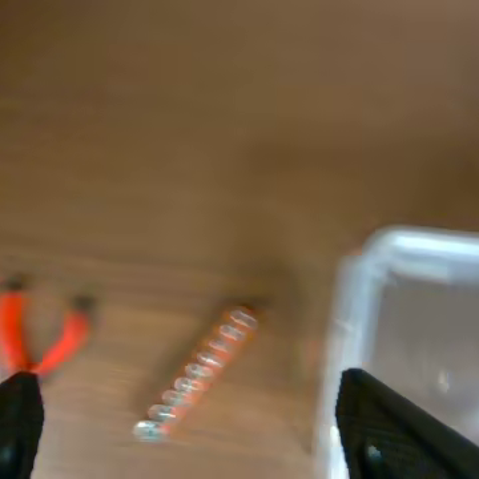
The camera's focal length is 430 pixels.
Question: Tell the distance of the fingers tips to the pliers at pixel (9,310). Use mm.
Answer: Around 288 millimeters.

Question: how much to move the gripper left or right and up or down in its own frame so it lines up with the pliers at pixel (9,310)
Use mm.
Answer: Left: 146 millimeters, down: 129 millimeters.

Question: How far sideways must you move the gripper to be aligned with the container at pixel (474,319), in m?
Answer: Right: 0.211 meters.

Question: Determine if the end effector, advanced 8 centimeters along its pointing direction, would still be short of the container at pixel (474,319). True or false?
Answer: True.

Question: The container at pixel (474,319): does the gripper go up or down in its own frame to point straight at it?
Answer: Down.

